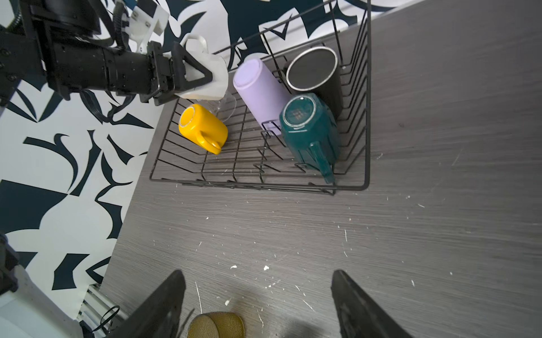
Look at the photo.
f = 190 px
Which side of the white mug at pixel (211, 90) would I tap, left or right as seen in the image, to move it closer to the dark-green mug at pixel (307, 120)? -> Left.
In this photo, which edge of the white mug at pixel (211, 90) faces toward the dark-green mug at pixel (307, 120): right or left? -> Right.
If the camera were focused on the yellow mug at pixel (202, 128), would switching to the dark-green mug at pixel (307, 120) mean focusing farther away? -> No.
